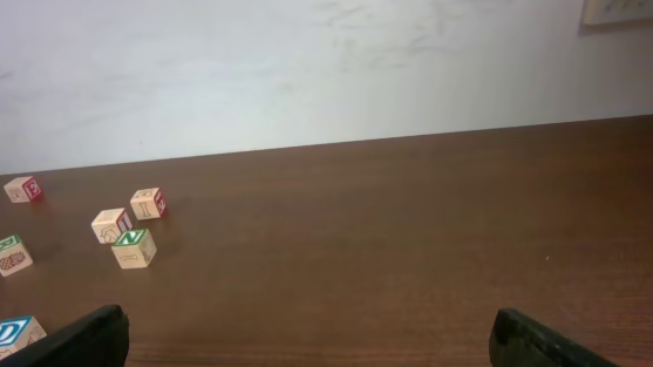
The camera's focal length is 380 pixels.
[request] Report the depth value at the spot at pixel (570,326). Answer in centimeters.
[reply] Approximately 28.8 centimeters.
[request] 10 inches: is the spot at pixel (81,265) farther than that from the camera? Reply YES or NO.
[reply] YES.
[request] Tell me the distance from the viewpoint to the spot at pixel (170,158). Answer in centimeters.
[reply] Approximately 64.7 centimeters.
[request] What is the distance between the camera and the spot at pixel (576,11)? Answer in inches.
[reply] Approximately 20.9 inches.
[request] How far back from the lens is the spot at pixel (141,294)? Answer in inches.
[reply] Approximately 14.1 inches.
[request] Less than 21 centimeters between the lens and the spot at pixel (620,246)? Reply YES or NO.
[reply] NO.
